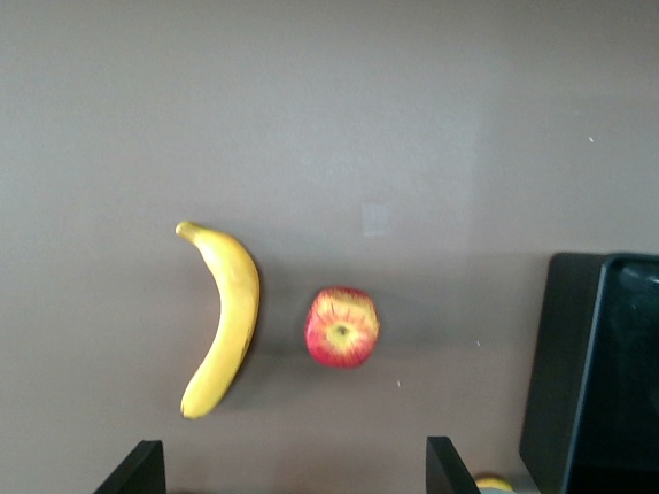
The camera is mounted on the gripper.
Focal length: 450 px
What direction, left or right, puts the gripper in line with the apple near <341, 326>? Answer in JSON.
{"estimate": "right"}

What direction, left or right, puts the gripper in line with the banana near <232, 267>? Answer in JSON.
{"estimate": "left"}

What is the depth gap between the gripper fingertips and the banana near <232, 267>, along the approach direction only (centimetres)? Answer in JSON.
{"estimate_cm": 24.9}

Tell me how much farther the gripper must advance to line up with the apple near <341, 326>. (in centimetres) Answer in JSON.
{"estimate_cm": 22.5}

